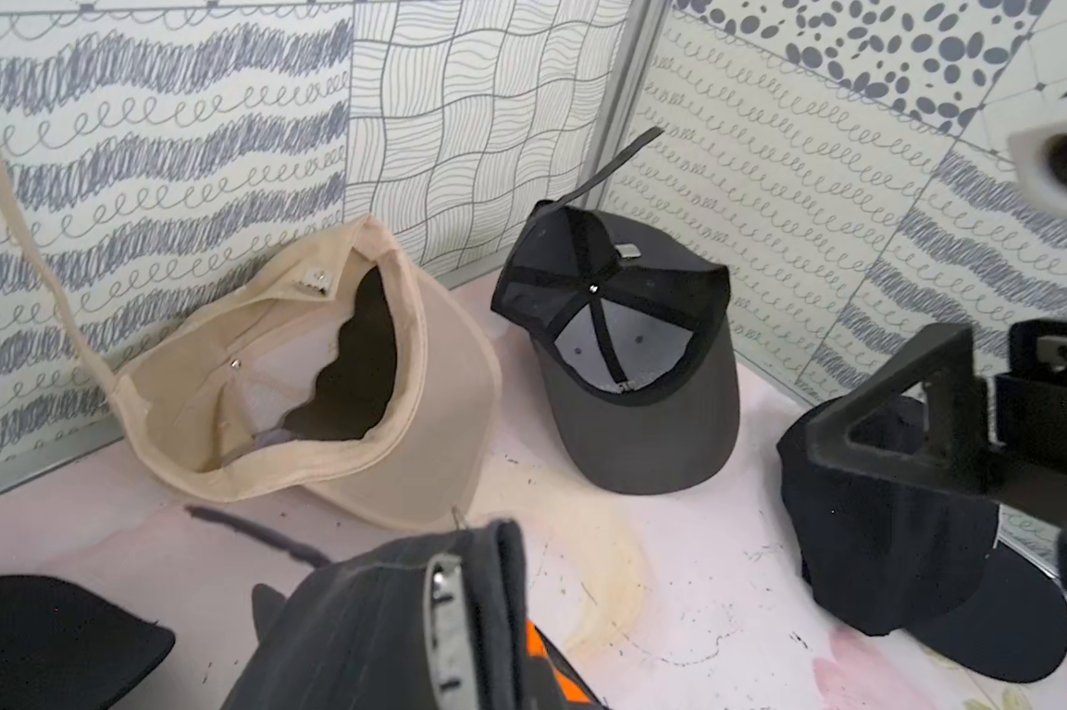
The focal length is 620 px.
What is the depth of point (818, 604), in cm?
48.1
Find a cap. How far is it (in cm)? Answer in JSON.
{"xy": [615, 299], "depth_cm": 65.4}
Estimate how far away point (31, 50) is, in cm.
32.1
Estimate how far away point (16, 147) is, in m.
0.34
